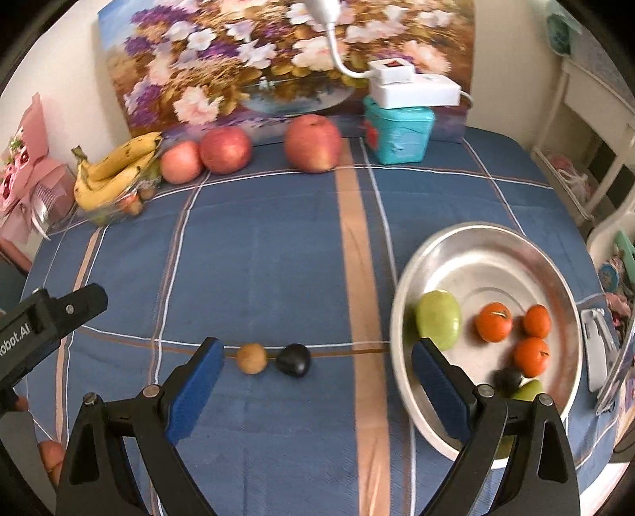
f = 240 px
What is the Euclidean distance between the spot at x=315, y=216 and the spot at x=172, y=301?
A: 18.2 cm B: 7.6 cm C: 11.8 cm D: 28.2 cm
A
Which is the closer of the two, the spot at x=172, y=301 or the spot at x=374, y=184?
A: the spot at x=172, y=301 B: the spot at x=374, y=184
A
Say the depth of the spot at x=142, y=313.
A: 35.7 cm B: 56.9 cm C: 22.4 cm D: 90.6 cm
C
camera to the spot at x=246, y=80 distance pls
A: 88.6 cm B: 26.1 cm C: 14.2 cm D: 48.1 cm
B
How far is the spot at x=315, y=216 from me, looking through this camera?
A: 25.7 cm B: 51.4 cm
A
Relative to the camera, is the spot at x=300, y=151 farther off than the spot at x=318, y=392?
A: No B: Yes
B
Give the 3D distance separating the spot at x=318, y=392 and the spot at x=300, y=151.
A: 100.8 cm B: 25.9 cm C: 51.1 cm
B
